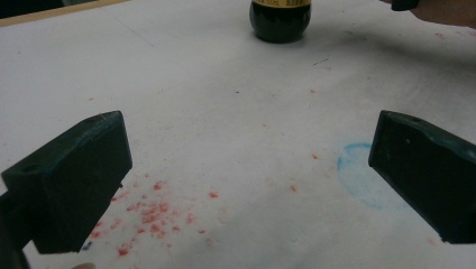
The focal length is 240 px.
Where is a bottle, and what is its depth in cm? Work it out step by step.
Pixel: (280, 17)
Endpoints: (250, 21), (309, 21)
Span in the image = 309 - 250 = 59 px
Actual span: about 6.2 cm
Depth = focal length * actual span / span in the image = 240 * 6.2 / 59 = 25.2 cm
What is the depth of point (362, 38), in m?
0.28
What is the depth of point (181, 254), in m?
0.12
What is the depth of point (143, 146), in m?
0.16
